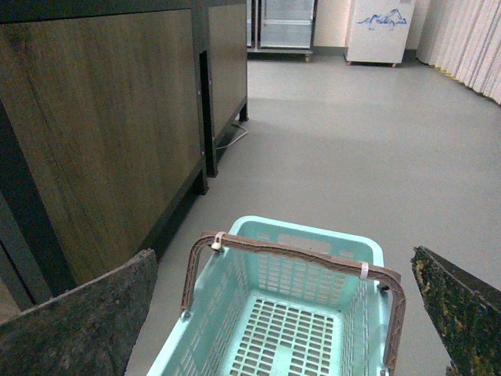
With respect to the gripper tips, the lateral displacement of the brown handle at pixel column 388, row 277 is 153 mm right.
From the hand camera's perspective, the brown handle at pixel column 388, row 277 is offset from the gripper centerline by 203 mm down.
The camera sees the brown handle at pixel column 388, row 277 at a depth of 365 mm.
